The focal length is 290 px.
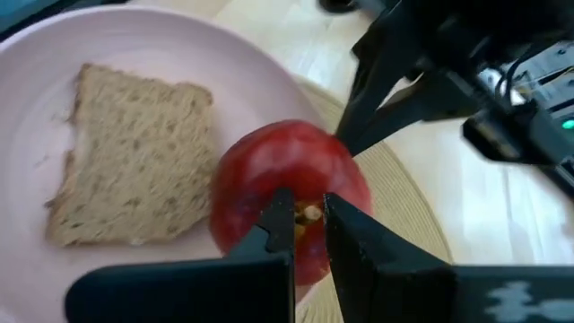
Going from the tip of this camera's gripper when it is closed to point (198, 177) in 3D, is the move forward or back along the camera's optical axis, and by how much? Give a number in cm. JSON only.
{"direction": "forward", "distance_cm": 5.4}

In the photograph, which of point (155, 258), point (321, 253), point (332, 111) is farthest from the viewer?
point (332, 111)

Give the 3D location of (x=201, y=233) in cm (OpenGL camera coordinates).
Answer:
(-4.6, -4.1, -16.0)

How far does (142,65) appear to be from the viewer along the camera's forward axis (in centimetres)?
17.6

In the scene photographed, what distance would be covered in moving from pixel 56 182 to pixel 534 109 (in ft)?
0.804

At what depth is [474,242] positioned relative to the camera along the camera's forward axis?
33.1 centimetres

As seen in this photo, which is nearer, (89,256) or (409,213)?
(89,256)

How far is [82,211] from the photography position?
0.129 metres

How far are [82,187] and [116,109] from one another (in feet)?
0.146

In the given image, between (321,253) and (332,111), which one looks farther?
(332,111)

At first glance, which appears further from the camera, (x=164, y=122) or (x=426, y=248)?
(x=426, y=248)

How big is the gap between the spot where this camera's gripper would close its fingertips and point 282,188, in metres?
0.014

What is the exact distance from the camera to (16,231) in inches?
4.60

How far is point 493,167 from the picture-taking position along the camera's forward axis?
0.444 m

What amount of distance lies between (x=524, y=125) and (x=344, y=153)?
0.354ft

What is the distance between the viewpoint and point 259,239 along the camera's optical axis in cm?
6.9

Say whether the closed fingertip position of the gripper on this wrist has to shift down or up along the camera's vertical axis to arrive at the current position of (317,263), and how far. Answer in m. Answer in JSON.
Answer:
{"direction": "down", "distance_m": 0.022}

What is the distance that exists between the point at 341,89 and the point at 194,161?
0.637 ft

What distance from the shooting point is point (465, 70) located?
6.17 inches

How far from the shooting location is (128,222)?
13.6 centimetres

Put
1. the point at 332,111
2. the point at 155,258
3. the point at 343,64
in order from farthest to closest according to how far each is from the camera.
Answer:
the point at 343,64 > the point at 332,111 > the point at 155,258

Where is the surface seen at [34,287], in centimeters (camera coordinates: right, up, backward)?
(-9.6, -4.9, -11.1)

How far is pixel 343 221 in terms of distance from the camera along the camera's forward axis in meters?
0.083

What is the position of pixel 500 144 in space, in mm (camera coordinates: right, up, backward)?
(134, 10, -180)

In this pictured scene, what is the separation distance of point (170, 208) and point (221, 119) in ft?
0.241

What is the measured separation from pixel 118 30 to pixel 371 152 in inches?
9.04

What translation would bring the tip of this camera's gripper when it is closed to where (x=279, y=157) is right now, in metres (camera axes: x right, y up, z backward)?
(-0.013, 0.019, -0.006)
